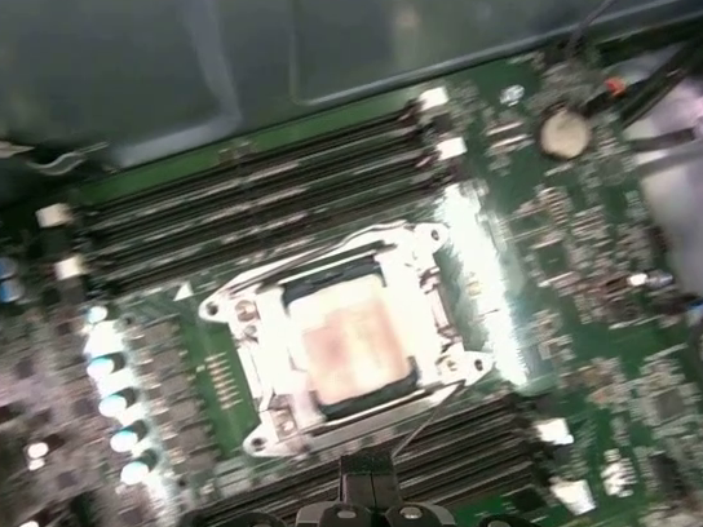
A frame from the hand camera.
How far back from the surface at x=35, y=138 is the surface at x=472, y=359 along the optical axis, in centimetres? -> roughly 4.8 cm
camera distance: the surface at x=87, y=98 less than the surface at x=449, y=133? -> yes
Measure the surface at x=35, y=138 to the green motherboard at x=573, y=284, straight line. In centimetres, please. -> roughly 20.9 cm
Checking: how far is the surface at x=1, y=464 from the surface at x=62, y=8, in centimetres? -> roughly 16.5 cm
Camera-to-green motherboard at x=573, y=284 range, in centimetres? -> roughly 21.8 cm
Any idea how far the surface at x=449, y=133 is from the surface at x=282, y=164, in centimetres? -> roughly 6.7 cm
